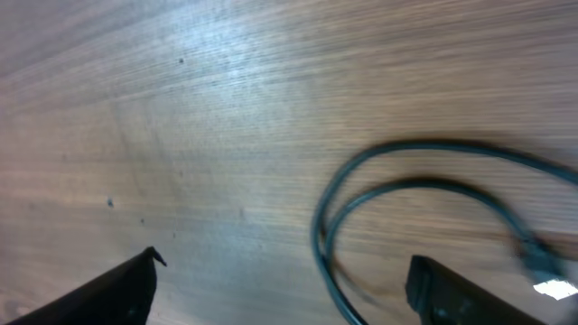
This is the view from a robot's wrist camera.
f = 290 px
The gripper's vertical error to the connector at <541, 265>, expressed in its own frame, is 4 centimeters down.
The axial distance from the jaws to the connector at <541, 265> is 5 centimeters.
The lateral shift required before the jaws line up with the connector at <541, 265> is 14 centimeters right.
